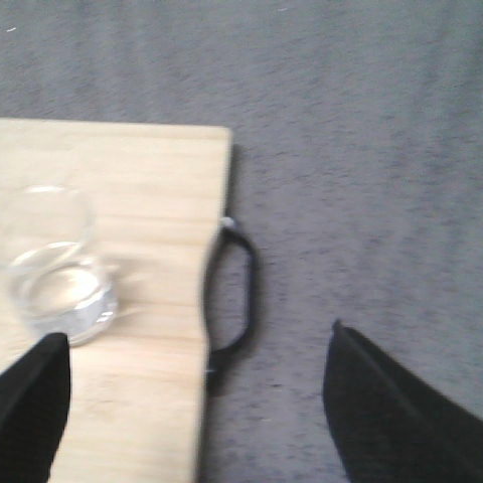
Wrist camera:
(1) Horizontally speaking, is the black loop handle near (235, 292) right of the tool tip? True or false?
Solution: True
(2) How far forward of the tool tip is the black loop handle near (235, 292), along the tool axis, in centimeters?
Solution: It's 13.9 cm.
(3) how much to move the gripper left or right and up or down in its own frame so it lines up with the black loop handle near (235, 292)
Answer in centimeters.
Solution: Shift 1.8 cm to the right and 5.4 cm down.
